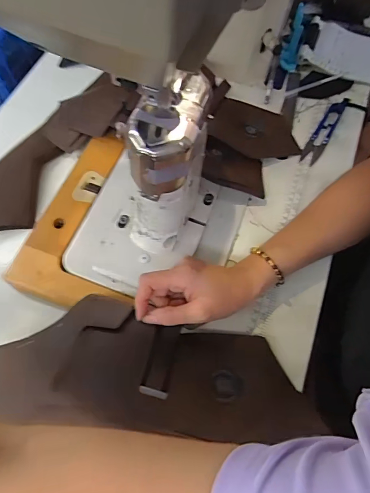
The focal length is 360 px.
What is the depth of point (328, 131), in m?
0.503
